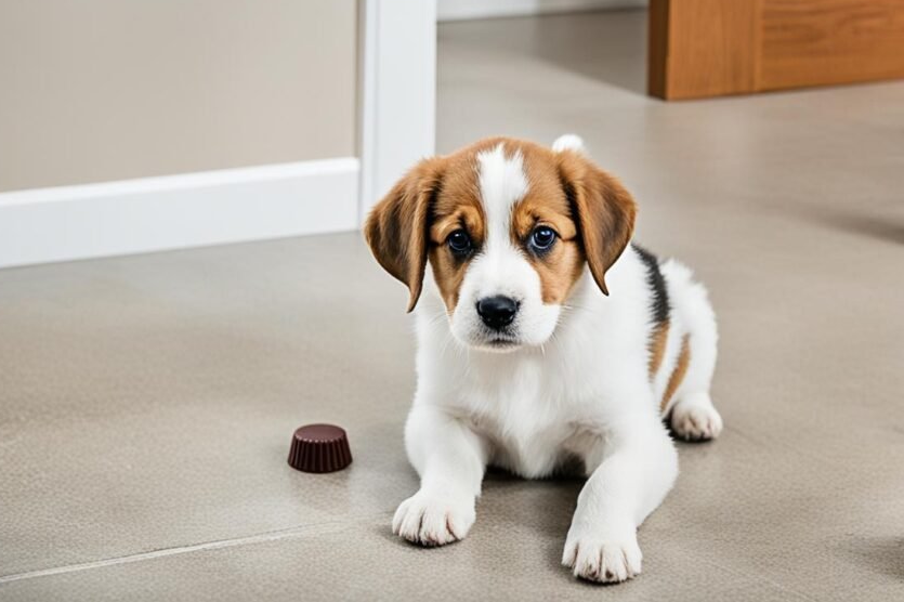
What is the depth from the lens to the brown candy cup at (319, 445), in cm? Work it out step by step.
Edge pixels: (287, 457), (352, 457)
Real span across the line of sight ≈ 9.0 cm
Apparent span = 352 - 287 = 65 px
Focal length ≈ 1450 px
Depth = focal length * real span / apparent span = 1450 * 9.0 / 65 = 200.8 cm
